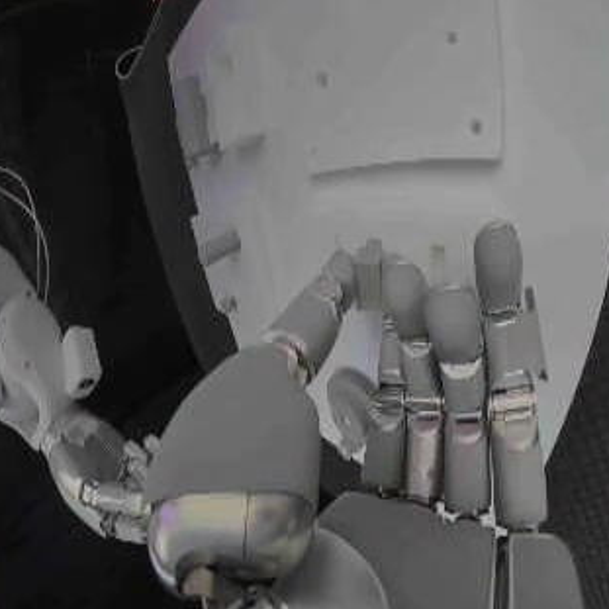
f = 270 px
Order point column 459, row 94 and point column 210, row 324 by distance to the camera: which is closest? Looks like point column 459, row 94.
Compute the depth of point column 359, row 402 in camera coordinates. The depth is 7.6 inches.
Looking at this photo, what's the depth of point column 324, row 222? Close to 6.7 inches.
Does point column 535, row 216 fall at a range of less than 2.1 inches from the camera? True or false? False.
I want to know how far point column 539, row 279 is from the camera. Approximately 3.4 inches.
How far off is point column 447, row 445 from whoever took this picture? 3.1 inches, roughly.
